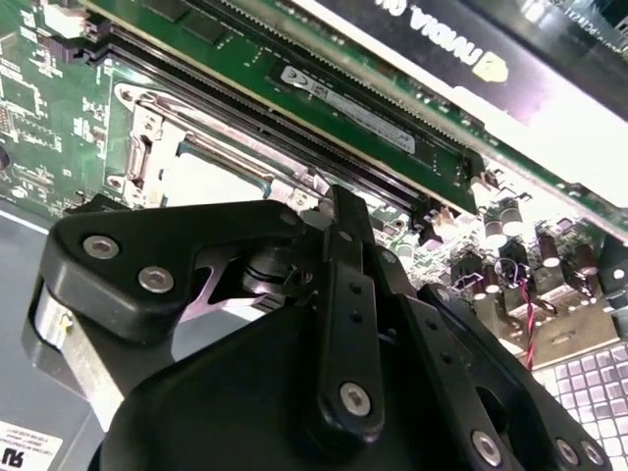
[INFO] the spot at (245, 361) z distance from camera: 7.0 centimeters.
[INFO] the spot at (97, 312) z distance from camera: 7.1 centimeters.
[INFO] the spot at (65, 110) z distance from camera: 16.8 centimeters.
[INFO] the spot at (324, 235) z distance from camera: 12.2 centimeters.
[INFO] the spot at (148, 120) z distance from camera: 15.4 centimeters.
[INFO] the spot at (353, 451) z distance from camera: 6.1 centimeters.
